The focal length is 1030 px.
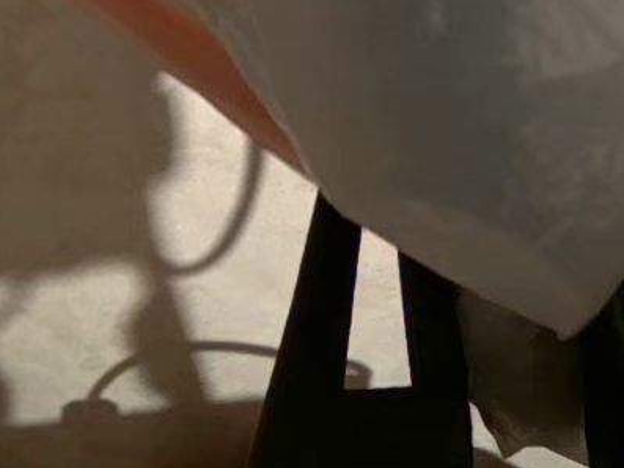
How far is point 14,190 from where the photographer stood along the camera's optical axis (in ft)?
1.557

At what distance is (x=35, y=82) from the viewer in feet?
1.479

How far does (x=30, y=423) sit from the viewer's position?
0.533 meters

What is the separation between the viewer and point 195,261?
0.501 metres

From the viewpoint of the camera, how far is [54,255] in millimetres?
492

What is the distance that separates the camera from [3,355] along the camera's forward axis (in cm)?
51.4

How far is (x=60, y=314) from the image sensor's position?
0.506 m

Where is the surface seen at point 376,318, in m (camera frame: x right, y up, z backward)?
(0.033, -0.042, -0.533)

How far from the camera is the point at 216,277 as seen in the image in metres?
0.506

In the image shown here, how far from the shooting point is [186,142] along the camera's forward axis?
472 mm

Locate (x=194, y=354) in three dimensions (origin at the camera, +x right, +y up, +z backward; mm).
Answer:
(-58, -58, -525)
